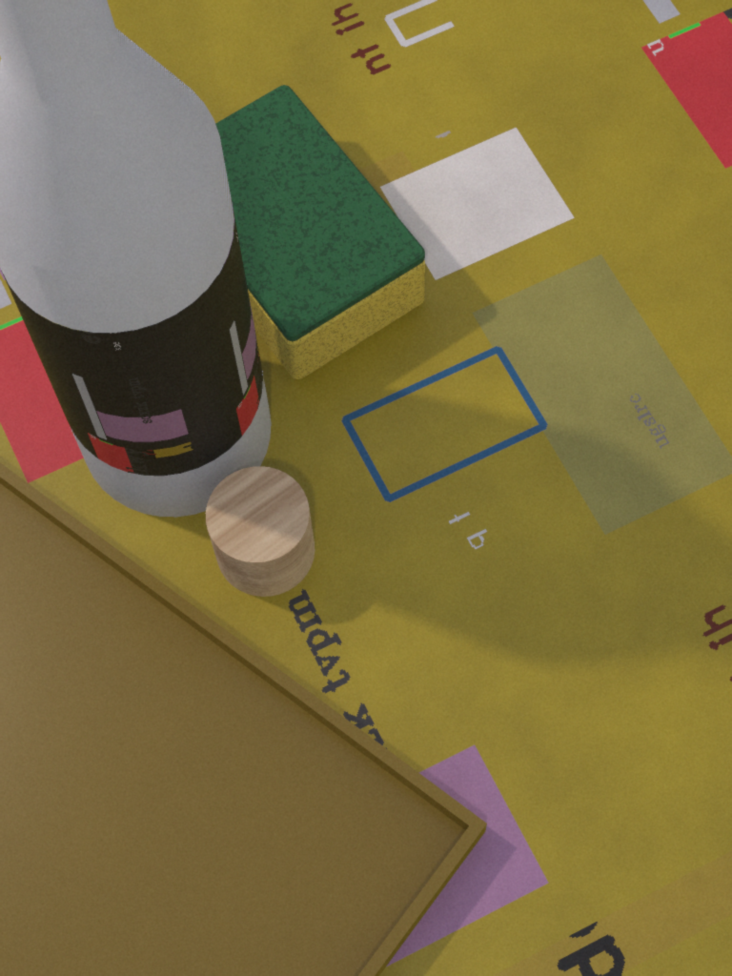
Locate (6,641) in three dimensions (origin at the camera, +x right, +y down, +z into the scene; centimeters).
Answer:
(-13.6, 5.8, 63.8)

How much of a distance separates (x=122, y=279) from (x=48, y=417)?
19.5 cm

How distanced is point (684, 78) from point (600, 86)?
0.037 metres

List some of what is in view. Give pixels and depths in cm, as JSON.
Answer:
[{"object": "sponge", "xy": [313, 235], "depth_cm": 66.2}]

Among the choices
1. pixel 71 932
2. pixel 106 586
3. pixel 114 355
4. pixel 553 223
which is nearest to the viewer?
pixel 114 355

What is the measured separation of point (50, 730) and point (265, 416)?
143mm

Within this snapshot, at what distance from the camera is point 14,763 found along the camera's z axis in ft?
2.030

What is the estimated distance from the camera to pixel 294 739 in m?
0.620

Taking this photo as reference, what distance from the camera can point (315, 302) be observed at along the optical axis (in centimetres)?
65.0

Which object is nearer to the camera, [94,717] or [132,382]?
[132,382]

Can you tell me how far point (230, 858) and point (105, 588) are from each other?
0.376 ft

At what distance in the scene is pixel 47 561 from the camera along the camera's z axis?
650 millimetres

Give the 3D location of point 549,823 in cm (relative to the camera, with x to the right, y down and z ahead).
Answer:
(6.6, 12.1, 60.8)

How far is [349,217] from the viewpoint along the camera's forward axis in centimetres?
66.5

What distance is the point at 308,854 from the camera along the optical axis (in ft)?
1.978

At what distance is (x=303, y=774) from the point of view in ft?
2.016

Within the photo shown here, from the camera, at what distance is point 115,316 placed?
1.682 feet

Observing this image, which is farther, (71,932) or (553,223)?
(553,223)
